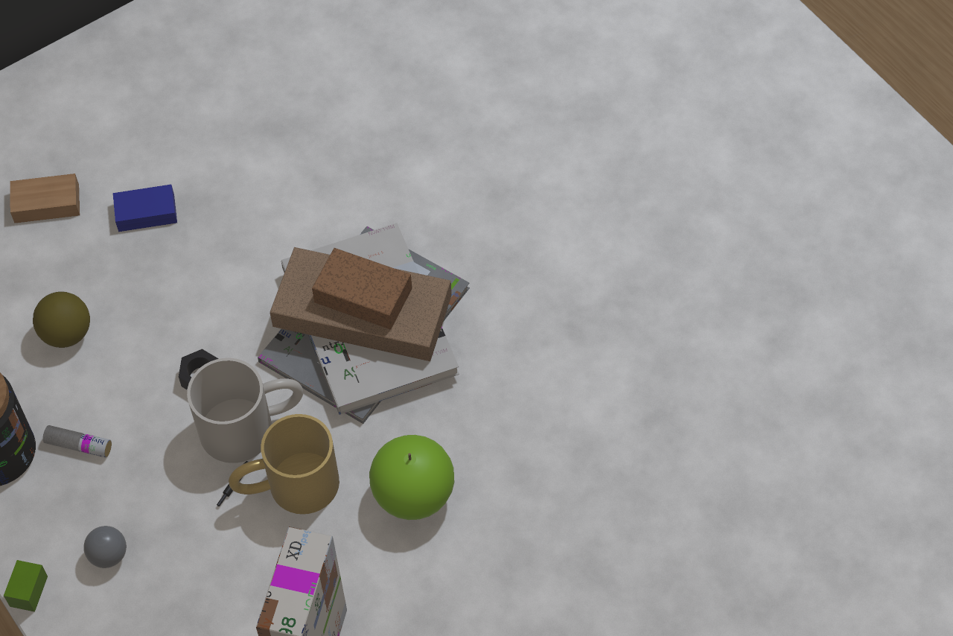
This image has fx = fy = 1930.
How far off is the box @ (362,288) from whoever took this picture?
1.89m
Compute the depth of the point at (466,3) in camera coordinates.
2.19m
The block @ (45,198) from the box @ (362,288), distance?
0.38m
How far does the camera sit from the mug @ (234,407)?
1.92m
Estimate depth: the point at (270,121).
2.11m
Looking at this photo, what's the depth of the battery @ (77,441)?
1.89m
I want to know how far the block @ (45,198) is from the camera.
2.04m
